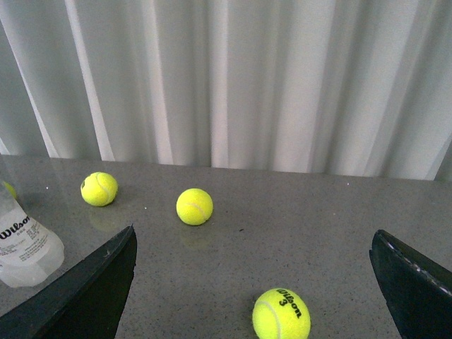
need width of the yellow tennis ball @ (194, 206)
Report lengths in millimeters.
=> 67 millimeters
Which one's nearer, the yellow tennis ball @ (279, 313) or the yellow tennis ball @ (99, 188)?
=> the yellow tennis ball @ (279, 313)
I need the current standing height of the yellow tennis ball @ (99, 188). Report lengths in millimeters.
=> 62 millimeters
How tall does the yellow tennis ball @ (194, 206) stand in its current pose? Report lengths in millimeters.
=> 60 millimeters
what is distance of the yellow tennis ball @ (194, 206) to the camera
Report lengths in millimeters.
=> 499 millimeters
